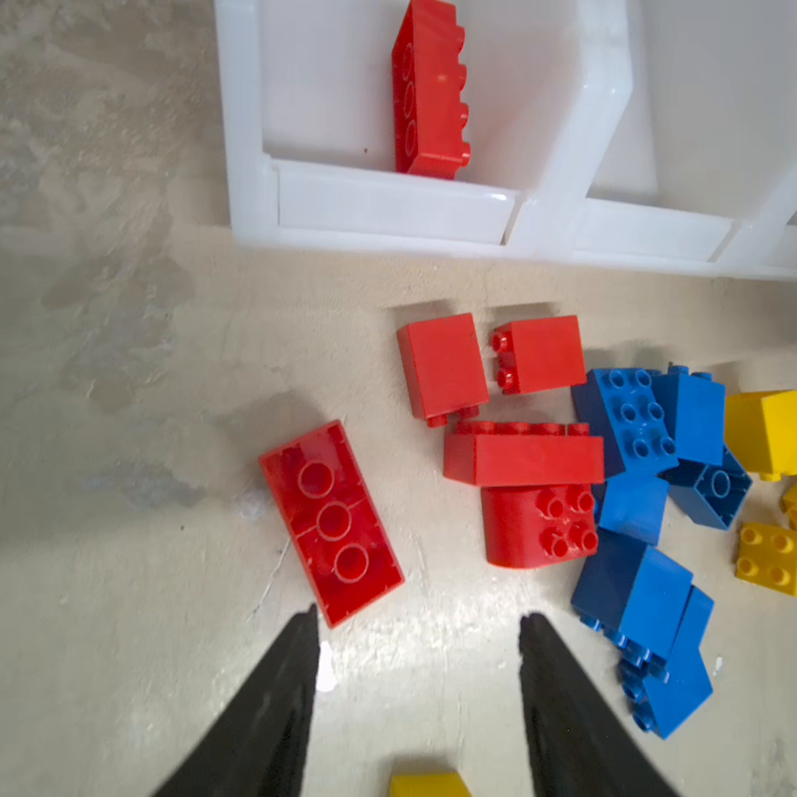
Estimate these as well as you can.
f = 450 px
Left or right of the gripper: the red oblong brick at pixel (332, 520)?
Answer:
left
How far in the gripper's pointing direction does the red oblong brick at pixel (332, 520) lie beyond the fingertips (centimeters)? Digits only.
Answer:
7
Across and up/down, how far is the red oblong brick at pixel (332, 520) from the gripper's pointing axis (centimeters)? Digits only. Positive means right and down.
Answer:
[-3, 3]
